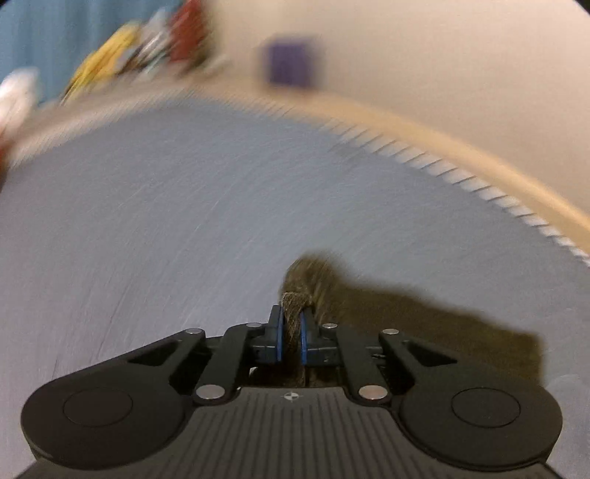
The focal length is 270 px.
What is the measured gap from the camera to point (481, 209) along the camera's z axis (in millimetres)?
352

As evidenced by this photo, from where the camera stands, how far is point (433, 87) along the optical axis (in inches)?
27.97

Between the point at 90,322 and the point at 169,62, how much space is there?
137.4 cm

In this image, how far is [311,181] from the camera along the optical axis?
401 millimetres

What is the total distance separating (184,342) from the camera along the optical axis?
80mm

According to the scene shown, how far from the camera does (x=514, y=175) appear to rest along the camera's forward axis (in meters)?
0.380

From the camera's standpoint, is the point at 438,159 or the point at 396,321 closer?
the point at 396,321

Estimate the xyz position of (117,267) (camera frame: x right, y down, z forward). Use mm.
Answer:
(-190, 22, 260)

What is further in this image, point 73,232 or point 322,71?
point 322,71

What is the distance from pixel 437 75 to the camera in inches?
26.67

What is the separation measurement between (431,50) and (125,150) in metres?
0.952

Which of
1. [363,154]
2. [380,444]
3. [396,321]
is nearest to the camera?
[380,444]

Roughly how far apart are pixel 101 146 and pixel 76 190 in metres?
0.305

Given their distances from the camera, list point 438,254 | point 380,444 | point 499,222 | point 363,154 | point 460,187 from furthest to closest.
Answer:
point 363,154, point 460,187, point 499,222, point 438,254, point 380,444

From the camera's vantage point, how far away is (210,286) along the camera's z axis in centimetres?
24.3

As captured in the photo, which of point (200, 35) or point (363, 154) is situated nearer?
point (363, 154)

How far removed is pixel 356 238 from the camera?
0.296 m

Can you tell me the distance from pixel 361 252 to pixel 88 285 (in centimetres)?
29.5

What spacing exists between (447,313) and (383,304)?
0.056m

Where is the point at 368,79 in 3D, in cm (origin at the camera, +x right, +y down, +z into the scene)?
(29.0, -62.9, 87.2)

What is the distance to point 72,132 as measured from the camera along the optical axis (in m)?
0.793

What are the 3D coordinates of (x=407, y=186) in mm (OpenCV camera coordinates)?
(179, -93, 395)

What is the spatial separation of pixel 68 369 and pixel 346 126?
68.1 cm
